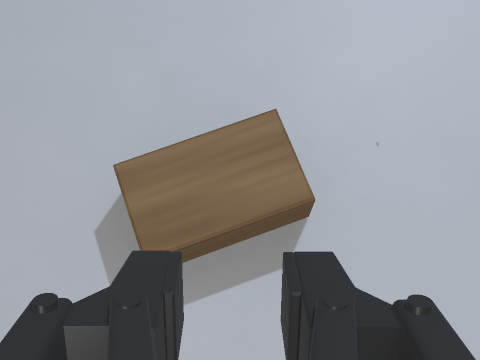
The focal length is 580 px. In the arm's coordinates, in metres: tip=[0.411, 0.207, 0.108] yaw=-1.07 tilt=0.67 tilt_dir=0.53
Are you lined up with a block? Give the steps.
Block: at (215, 188)
Spot straight below the gripper: (236, 312)
Offset right in the picture ≈ -0.006 m
Offset up in the picture ≈ 0.036 m
Picture right, in the arm's axes = (cos(yaw), sin(yaw)) = (cos(-1.07), sin(-1.07)) = (0.480, -0.877)
Picture up, in the arm's axes = (-sin(yaw), cos(yaw)) = (0.877, 0.480)
Move = offset right × picture right + offset up × picture up = -0.006 × (0.480, -0.877) + 0.036 × (0.877, 0.480) = (0.029, 0.023) m
Target = tip + move = (0.411, 0.207) + (0.029, 0.023) = (0.440, 0.230) m
Distance to move = √(0.029² + 0.023²) = 0.037 m
Lined up (within 0.02 m)? 0.037 ≥ 0.02, so no
